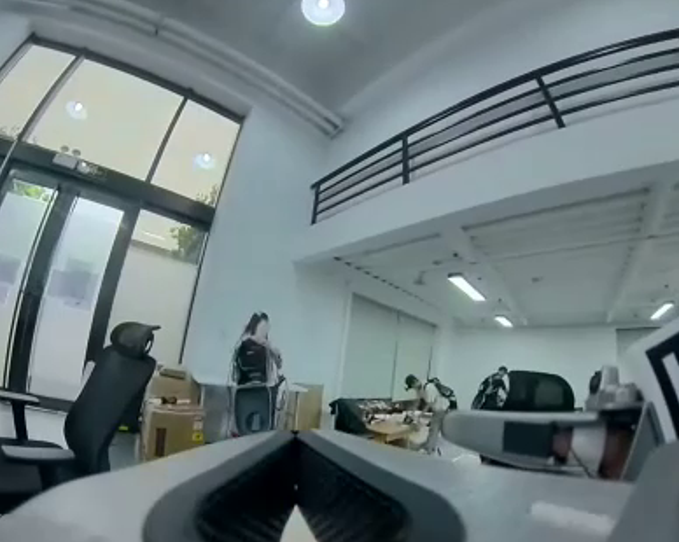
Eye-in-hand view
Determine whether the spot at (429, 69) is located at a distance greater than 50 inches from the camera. Yep
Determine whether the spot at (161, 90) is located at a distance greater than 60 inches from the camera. Yep
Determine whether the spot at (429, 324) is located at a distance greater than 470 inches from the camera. Nope
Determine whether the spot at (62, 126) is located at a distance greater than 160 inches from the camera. Nope
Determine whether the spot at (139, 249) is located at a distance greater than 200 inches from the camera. Nope
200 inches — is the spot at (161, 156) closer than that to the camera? Yep
